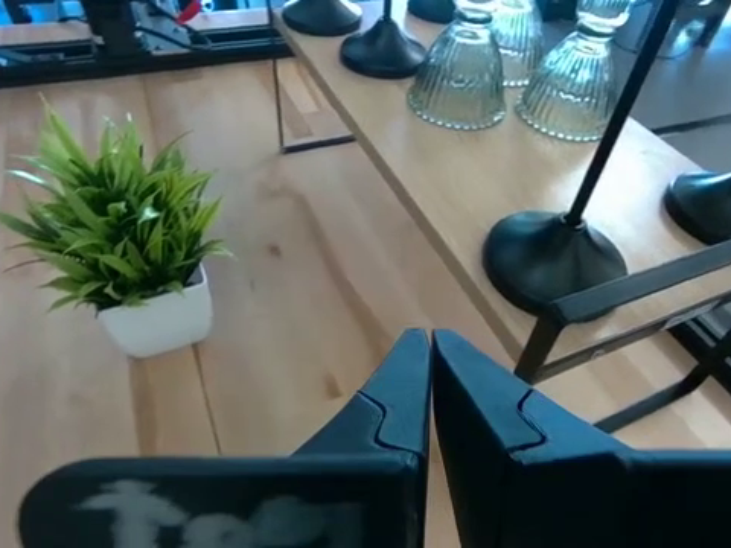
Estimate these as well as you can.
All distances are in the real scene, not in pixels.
Q: Between the point at x=217, y=90 and the point at x=673, y=86, what's the distance? Tell me briefly.
A: ~289.6 centimetres
Q: Find the distance between the point at x=673, y=86 and the camera. Tell me briefly.
A: About 264.4 centimetres.
Q: Roughly how far is the point at x=320, y=385 from the point at x=580, y=154 in the actual scene? Tell me briefly.
A: Somewhere around 23.2 centimetres.
Q: Depth of the point at x=553, y=478 from the viewer? Tell me briefly.
A: Estimated at 4.9 centimetres.
